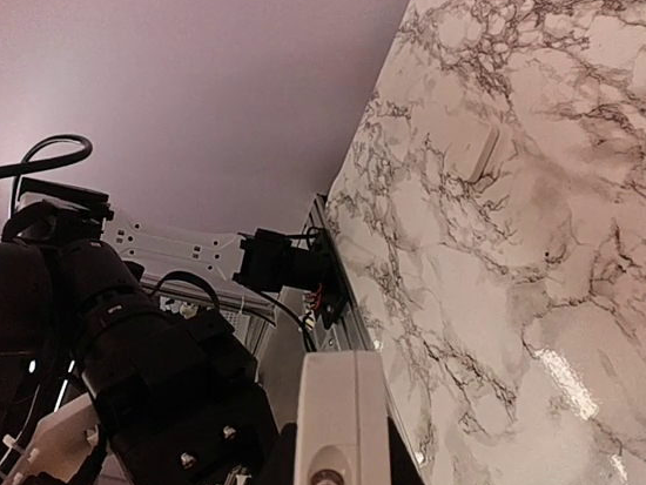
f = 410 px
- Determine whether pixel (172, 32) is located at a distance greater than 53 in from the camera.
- No.
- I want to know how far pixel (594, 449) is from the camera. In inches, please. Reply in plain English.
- The estimated depth of pixel (594, 449) from the camera is 6.6 in.
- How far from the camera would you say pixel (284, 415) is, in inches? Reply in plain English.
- Looking through the camera, pixel (284, 415) is about 26.7 in away.
